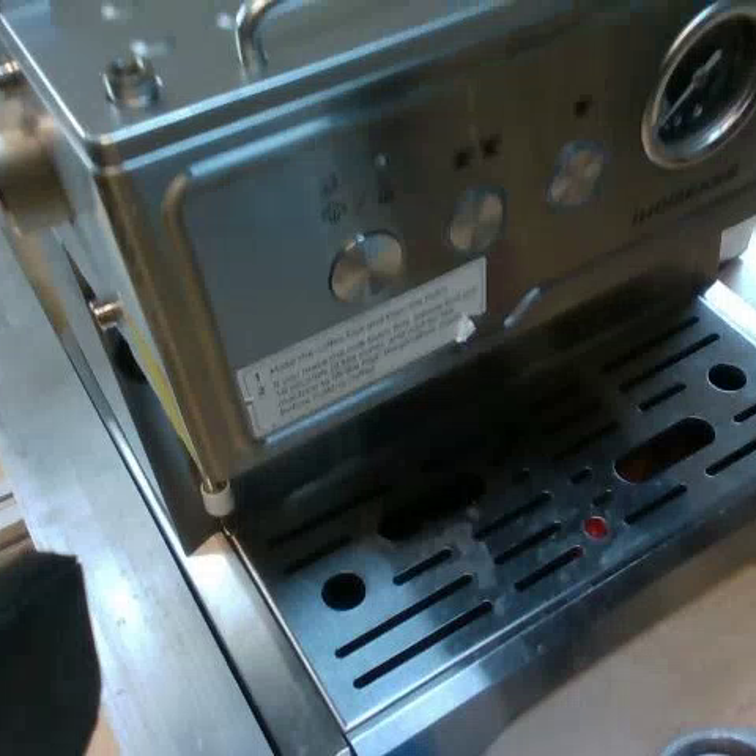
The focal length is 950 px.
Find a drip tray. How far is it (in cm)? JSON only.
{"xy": [517, 503], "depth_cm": 43.0}
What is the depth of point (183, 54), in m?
0.18
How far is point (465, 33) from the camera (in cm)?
19.0
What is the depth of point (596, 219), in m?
0.25
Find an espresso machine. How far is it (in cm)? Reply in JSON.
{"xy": [370, 260], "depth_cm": 21.5}
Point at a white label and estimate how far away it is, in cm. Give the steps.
Location: (290, 385)
Opposite edges: (246, 405), (486, 293)
Size in the image = √((486 − 246)² + (405 − 293)²) = 265 px
Real size ≈ 6.7 cm
Depth = focal length × real size / size in the image = 950 × 6.7 / 265 = 24.0 cm
